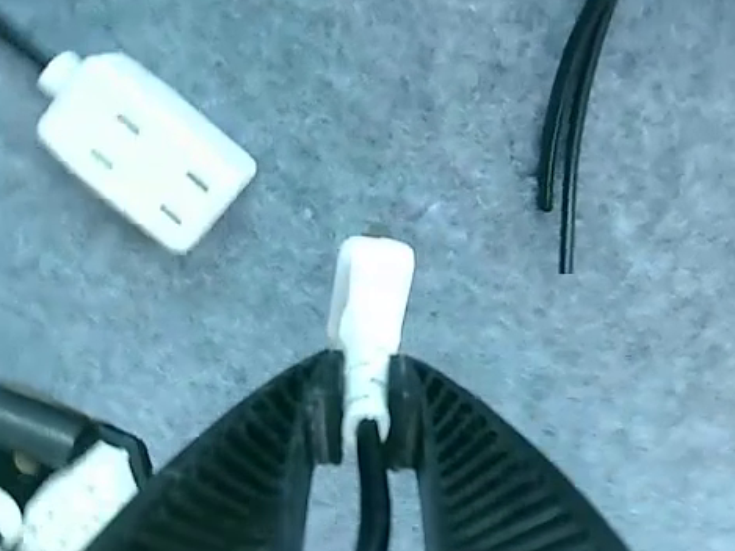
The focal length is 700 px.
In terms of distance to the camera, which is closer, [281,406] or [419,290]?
[281,406]

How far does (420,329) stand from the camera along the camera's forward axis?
8.54 inches

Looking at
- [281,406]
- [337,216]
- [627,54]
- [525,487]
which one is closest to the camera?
[525,487]

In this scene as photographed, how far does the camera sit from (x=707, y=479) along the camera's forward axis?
224 mm

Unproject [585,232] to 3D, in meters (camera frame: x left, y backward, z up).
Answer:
(-0.063, -0.200, 0.012)

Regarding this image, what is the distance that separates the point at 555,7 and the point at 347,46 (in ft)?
0.184

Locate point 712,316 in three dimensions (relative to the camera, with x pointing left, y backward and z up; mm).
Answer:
(-102, -205, -12)

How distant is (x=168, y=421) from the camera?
0.238 metres

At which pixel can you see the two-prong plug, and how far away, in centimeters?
(369, 288), 14.0 centimeters

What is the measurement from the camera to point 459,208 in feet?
0.663

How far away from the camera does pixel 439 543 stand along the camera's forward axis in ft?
0.295

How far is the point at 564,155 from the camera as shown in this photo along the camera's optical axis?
0.192 m

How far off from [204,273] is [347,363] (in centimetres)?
9.7

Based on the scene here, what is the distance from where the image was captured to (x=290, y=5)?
7.41 inches

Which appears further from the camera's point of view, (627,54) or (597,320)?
(597,320)

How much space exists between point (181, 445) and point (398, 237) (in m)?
0.103

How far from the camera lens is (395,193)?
203 mm
